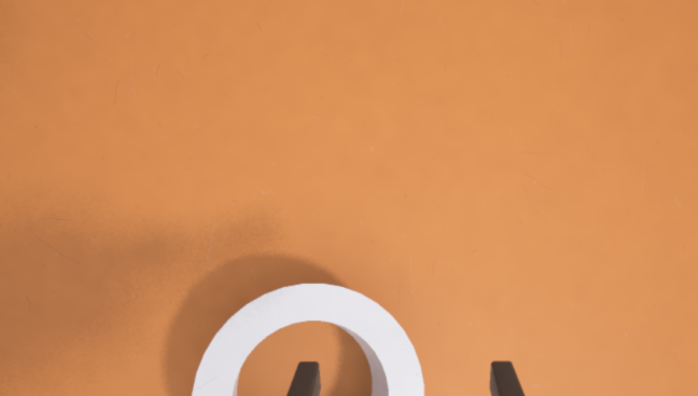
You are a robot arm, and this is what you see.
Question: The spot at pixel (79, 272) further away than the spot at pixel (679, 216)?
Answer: Nope.

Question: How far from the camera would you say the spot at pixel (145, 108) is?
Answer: 34 cm.

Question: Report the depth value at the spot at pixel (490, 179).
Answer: 36 cm.

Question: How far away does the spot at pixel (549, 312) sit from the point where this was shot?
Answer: 35 cm.

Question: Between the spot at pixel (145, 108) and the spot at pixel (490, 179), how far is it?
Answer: 21 cm.

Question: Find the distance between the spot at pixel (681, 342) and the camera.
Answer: 36 cm.

